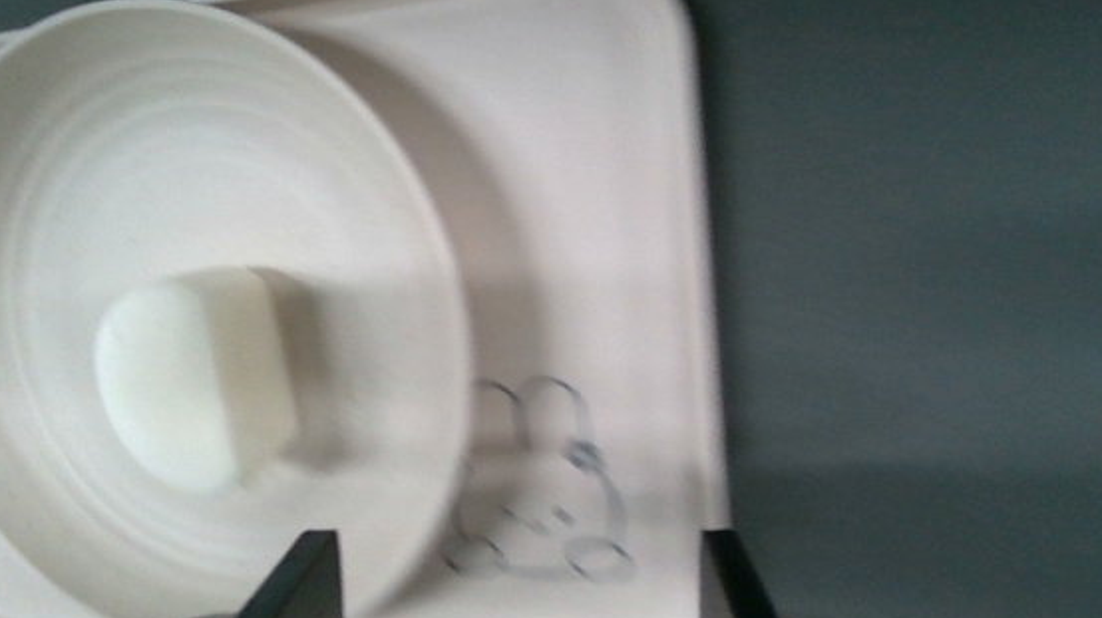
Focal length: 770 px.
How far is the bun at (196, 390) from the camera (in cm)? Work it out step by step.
Physical size ≈ 6.4 cm
Endpoints: (169, 280), (221, 491)
Apparent size = √((221 - 169)² + (491 - 280)²) = 217 px
Depth = focal length · physical size / apparent size = 770 · 6.4 / 217 = 22.7 cm
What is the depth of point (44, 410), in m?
0.27
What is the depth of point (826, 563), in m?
0.22
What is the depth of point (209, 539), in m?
0.27
